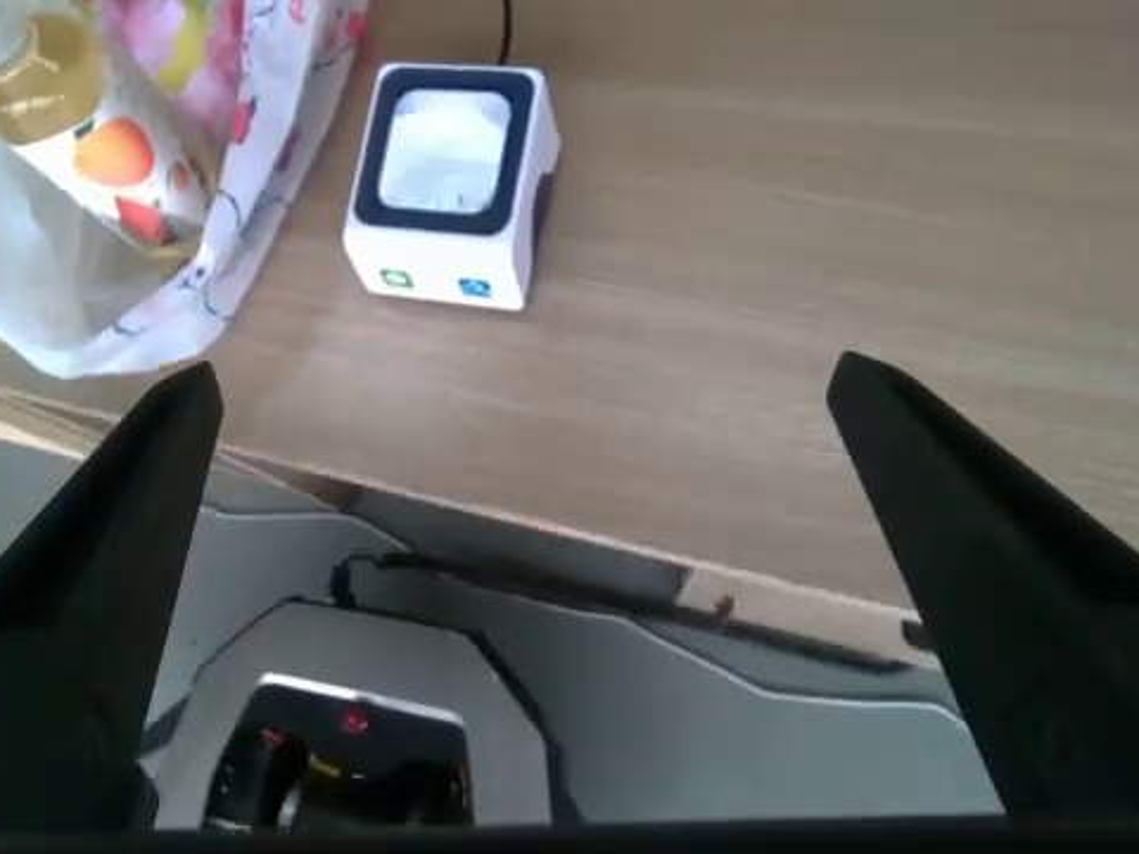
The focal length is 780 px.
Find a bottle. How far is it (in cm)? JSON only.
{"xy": [70, 103], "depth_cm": 37.3}
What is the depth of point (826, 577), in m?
0.37
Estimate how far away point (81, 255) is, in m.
0.47
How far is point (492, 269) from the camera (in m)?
0.40
